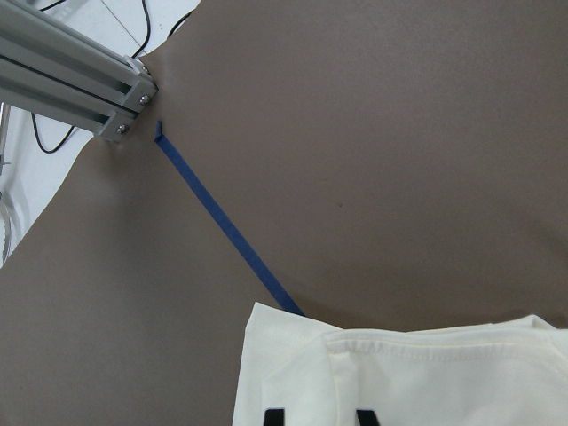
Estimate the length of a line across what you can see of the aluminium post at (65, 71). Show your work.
True size ≈ 6.6 cm
Opposite edges: (43, 115), (83, 36)
Apparent size = √((83 − 43)² + (115 − 36)²) = 89 px
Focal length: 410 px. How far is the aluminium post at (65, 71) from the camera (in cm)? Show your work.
Depth = focal length × true size ÷ apparent size = 410 × 6.6 ÷ 89 = 30.4 cm
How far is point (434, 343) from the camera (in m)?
0.231
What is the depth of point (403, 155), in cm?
26.1
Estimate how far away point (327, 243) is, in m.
0.277
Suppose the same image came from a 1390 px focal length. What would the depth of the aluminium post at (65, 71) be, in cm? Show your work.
Depth = focal length × true size ÷ apparent size = 1390 × 6.6 ÷ 89 = 103.1 cm
